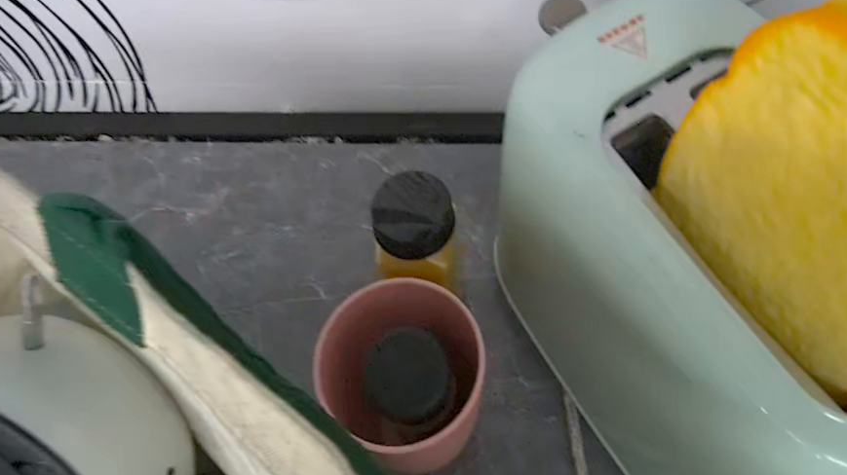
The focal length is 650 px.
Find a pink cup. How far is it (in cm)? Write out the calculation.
Pixel: (398, 303)
Edges: (340, 304), (473, 431)
Size in the image = √((473 - 340)² + (431 - 304)²) = 184 px
Physical size ≈ 8.3 cm
Distance from the camera = focal length · physical size / size in the image = 650 · 8.3 / 184 = 29.3 cm
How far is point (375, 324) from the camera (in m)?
0.317
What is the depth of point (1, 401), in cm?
18.6
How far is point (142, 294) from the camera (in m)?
0.182
